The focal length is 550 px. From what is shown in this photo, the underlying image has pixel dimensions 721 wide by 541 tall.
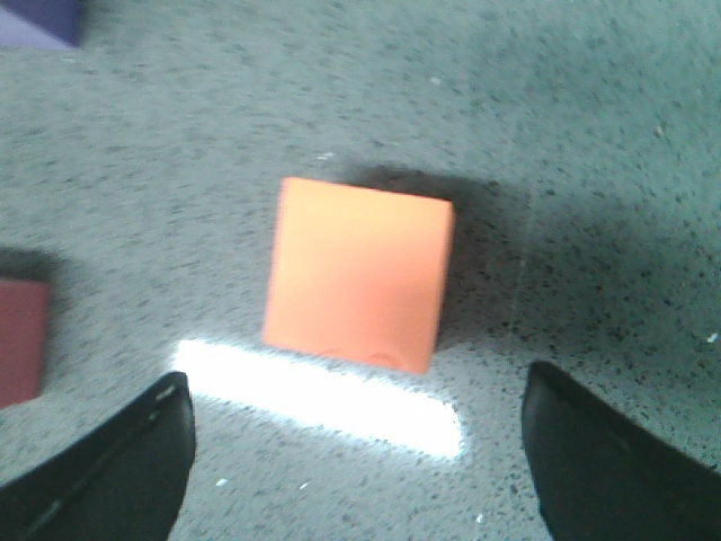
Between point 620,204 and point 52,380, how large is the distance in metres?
0.276

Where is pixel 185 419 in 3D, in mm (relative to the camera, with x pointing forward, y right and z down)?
(105, -32, 31)

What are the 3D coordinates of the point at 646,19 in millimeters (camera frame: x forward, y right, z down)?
(230, 119, -98)

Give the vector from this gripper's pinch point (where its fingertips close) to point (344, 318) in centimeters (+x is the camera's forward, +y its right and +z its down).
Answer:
(7.3, -0.7, -1.1)

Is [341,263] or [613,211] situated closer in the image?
[341,263]

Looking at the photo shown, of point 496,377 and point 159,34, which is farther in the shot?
point 159,34

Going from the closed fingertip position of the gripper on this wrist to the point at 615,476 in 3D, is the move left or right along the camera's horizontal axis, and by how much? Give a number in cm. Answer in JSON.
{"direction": "right", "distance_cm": 3.4}

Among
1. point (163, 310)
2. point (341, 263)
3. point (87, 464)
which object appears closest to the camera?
point (87, 464)

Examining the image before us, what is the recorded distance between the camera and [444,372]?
24.3 centimetres

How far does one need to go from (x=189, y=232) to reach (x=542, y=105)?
16.9cm

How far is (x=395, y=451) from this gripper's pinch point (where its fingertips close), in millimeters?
141

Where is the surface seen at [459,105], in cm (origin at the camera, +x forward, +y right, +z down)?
(24.3, 4.5, -6.6)

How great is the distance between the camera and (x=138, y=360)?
268 millimetres

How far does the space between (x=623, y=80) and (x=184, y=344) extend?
0.226 meters

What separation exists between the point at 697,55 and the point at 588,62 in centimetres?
4.2

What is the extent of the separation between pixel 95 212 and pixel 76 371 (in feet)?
0.257

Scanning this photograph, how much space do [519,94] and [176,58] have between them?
0.160 meters

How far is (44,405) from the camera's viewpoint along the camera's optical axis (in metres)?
0.277

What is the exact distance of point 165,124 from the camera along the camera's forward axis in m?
0.267

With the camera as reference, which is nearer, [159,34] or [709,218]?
[709,218]

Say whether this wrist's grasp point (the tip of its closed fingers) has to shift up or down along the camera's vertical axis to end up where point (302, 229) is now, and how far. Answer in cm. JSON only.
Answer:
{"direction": "up", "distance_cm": 4.2}

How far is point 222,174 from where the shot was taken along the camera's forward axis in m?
0.262

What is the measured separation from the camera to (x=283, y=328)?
19.4 cm

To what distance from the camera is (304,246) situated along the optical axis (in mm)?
192

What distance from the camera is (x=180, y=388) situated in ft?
0.337

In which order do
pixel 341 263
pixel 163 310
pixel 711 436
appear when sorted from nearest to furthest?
1. pixel 341 263
2. pixel 711 436
3. pixel 163 310

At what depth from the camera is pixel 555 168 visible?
0.236m
